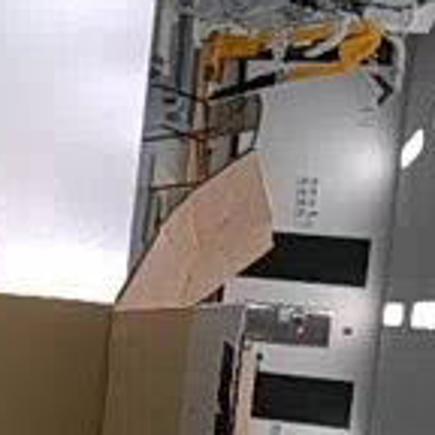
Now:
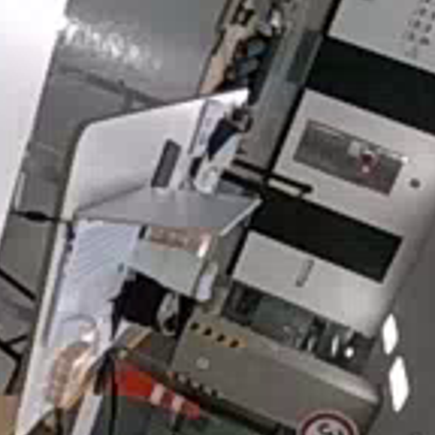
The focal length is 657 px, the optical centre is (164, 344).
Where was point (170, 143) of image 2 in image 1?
hidden
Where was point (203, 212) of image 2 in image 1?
hidden
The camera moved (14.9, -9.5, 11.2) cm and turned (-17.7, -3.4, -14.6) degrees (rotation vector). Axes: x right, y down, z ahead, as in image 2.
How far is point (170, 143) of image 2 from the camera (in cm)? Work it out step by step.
Match in image 1: hidden, so can't triangulate
Depth ≈ 137.9 cm
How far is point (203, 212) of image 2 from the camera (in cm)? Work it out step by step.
Match in image 1: hidden, so can't triangulate
Depth ≈ 116.9 cm
